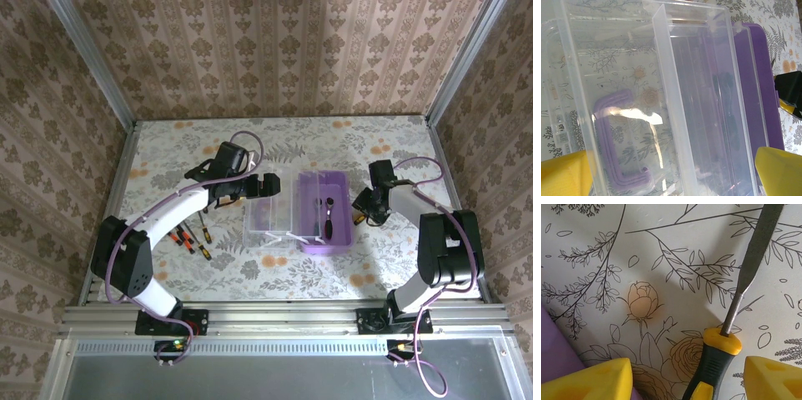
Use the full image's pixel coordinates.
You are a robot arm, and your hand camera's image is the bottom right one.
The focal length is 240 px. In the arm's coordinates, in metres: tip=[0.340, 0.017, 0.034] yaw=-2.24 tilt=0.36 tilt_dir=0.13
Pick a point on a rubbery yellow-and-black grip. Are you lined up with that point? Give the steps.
Rubbery yellow-and-black grip: pixel (711, 370)
Spot straight below the gripper: (698, 347)
Error right in the picture: about 0.007 m
Error up in the picture: about -0.007 m
Picture right, in the arm's axes = (cos(yaw), sin(yaw)) = (cos(-2.24), sin(-2.24)) = (-0.620, -0.784)
Picture up, in the arm's axes = (-sin(yaw), cos(yaw)) = (0.784, -0.620)
Move = error right * picture right + error up * picture up = 0.007 * (-0.620, -0.784) + (-0.007) * (0.784, -0.620) = (-0.010, -0.001) m
Target = tip + move = (0.340, 0.017) + (-0.010, -0.001) = (0.330, 0.016) m
Distance to move = sqrt((-0.010)^2 + (-0.001)^2) = 0.010 m
Lined up (within 0.02 m)? 0.010 < 0.02, so yes
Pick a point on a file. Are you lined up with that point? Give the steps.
File: pixel (765, 224)
Spot straight below the gripper: (698, 347)
Error right in the picture: about 0.027 m
Error up in the picture: about 0.056 m
Picture right, in the arm's axes = (cos(yaw), sin(yaw)) = (cos(-2.24), sin(-2.24)) = (-0.620, -0.784)
Picture up, in the arm's axes = (-sin(yaw), cos(yaw)) = (0.784, -0.620)
Move = error right * picture right + error up * picture up = 0.027 * (-0.620, -0.784) + 0.056 * (0.784, -0.620) = (0.027, -0.056) m
Target = tip + move = (0.340, 0.017) + (0.027, -0.056) = (0.367, -0.039) m
Distance to move = sqrt(0.027^2 + (-0.056)^2) = 0.062 m
Lined up (within 0.02 m)? 0.062 >= 0.02, so no
